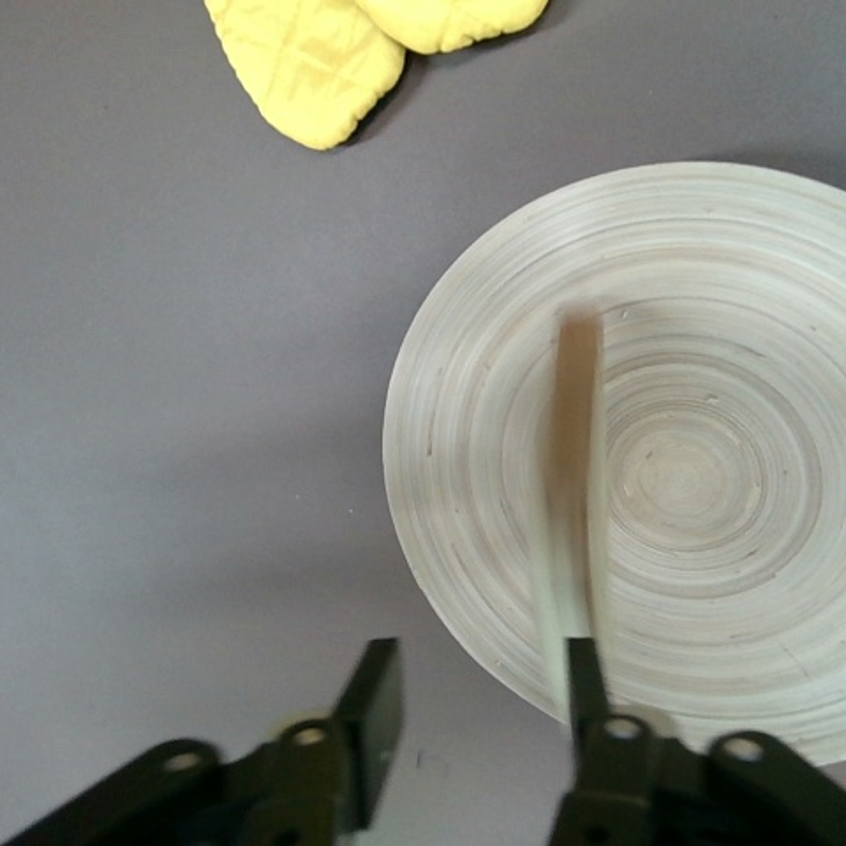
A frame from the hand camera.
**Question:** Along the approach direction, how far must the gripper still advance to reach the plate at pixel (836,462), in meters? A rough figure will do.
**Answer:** 0.14 m

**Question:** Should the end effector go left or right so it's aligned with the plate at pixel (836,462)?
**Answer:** right

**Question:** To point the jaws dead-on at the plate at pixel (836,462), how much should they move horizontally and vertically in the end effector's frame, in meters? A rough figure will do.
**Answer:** right: 0.15 m; up: 0.03 m

